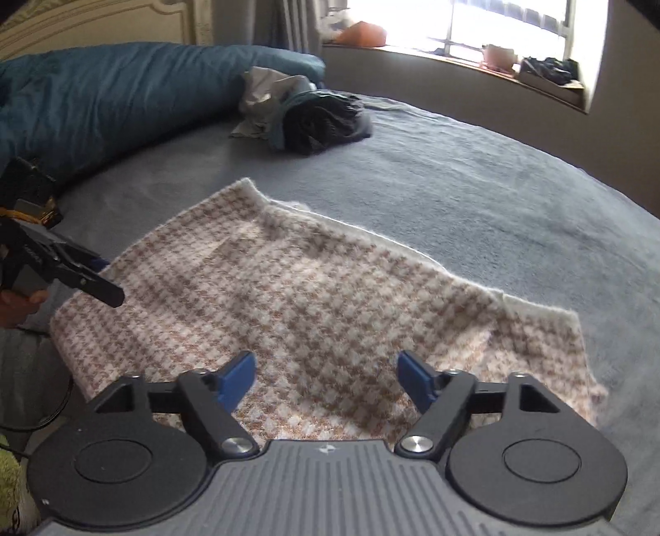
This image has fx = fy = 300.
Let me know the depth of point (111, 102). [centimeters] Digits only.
45.2
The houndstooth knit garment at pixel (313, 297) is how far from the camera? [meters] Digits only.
0.215
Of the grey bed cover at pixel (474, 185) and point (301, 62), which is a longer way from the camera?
point (301, 62)
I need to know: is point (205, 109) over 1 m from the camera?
no
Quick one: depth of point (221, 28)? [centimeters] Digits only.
103.7
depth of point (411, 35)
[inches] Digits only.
61.1
